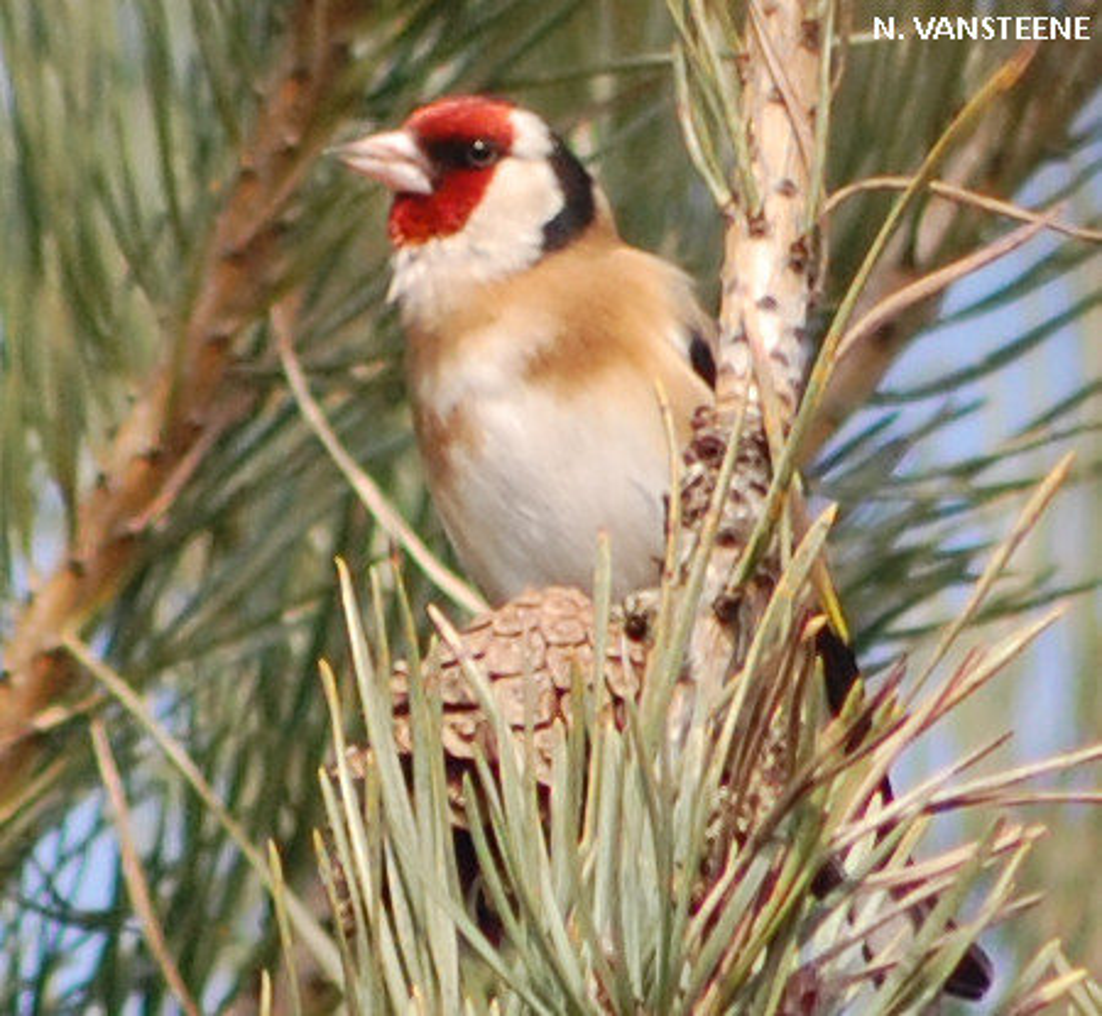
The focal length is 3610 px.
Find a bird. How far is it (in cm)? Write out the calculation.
Pixel: (544, 361)
Endpoints: (419, 111), (956, 992)
Size in pixels = √((956 − 419)² + (992 − 111)²) = 1032 px
Actual size ≈ 11.2 cm
Depth = focal length × actual size ÷ size in pixels = 3610 × 11.2 ÷ 1032 = 39.2 cm
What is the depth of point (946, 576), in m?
0.321
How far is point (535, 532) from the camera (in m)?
0.390
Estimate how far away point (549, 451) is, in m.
0.389
